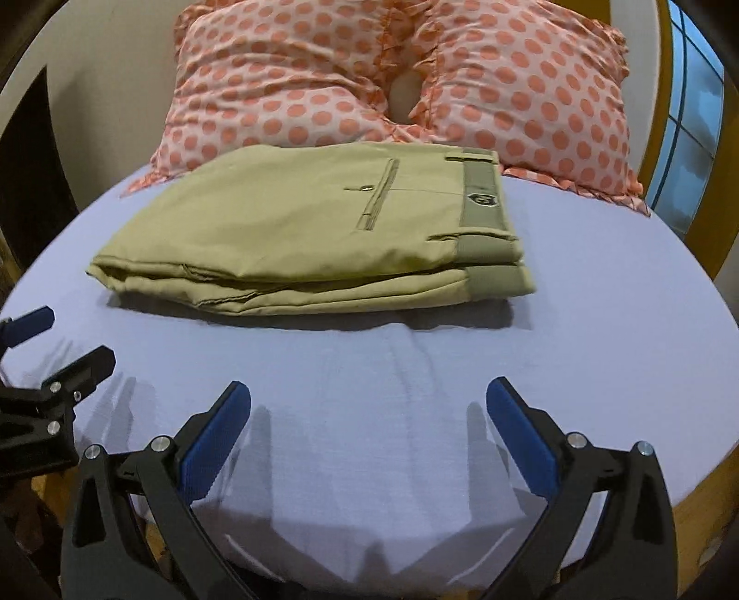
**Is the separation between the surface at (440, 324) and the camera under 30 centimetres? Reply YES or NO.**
YES

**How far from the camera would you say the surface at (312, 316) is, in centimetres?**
About 15.5 centimetres.

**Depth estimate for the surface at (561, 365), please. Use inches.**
Around 5.1 inches.

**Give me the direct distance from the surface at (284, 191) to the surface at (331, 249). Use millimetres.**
It comes to 106 millimetres.

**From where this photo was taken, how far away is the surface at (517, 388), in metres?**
It's 0.122 metres away.

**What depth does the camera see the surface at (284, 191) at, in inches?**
About 8.6 inches from the camera.

